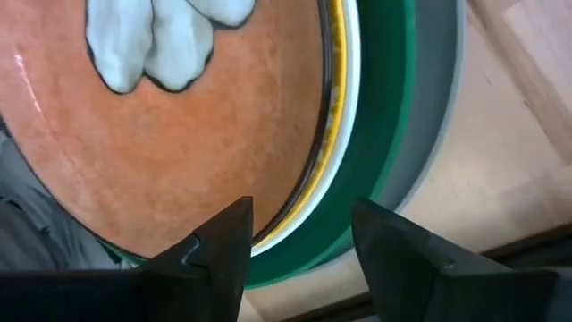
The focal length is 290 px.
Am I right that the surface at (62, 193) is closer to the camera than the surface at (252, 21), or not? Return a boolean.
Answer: false
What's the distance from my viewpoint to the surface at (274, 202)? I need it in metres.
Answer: around 0.125 m
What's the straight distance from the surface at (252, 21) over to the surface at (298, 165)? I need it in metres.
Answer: around 0.061 m
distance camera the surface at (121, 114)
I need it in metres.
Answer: around 0.163 m
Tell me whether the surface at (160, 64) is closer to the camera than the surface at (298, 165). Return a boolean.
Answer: false
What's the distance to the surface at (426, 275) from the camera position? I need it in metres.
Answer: around 0.062 m
